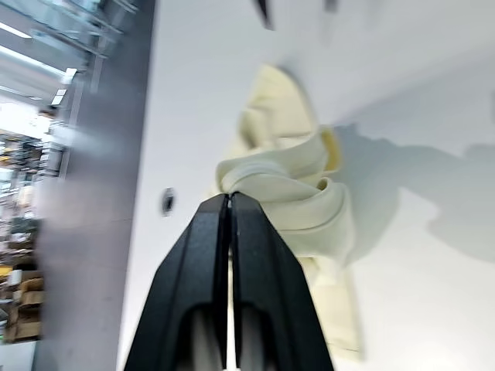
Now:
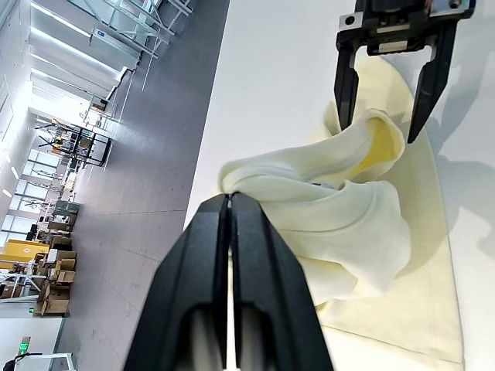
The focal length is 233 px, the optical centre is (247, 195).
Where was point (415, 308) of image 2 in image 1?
[323, 302]
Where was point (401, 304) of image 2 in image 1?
hidden
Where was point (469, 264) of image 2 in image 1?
[359, 259]
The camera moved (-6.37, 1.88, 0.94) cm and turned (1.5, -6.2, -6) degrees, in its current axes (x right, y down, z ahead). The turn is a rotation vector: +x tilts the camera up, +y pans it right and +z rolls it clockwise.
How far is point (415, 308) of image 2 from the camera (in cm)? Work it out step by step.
Same point in image 1: (323, 302)
Lens distortion: small
Without the rotation = (323, 302) rotated by (-1.5, 6.2, 6) degrees = (340, 323)
Parallax in x = 340 - 415 = -75 px
Pixels from centre = 340 - 247 = 93 px
Depth = (focal length * move right - pixels from centre * move ahead) / parallax = (233 * (-6.37) - 93 * 0.94) / (-75) = (-1484.21 - 87.42) / (-75) = -1571.63 / (-75) = 21.0 cm
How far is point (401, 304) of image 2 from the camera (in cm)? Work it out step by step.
Same point in image 1: hidden, so can't triangulate
Estimated depth ≈ 21.9 cm
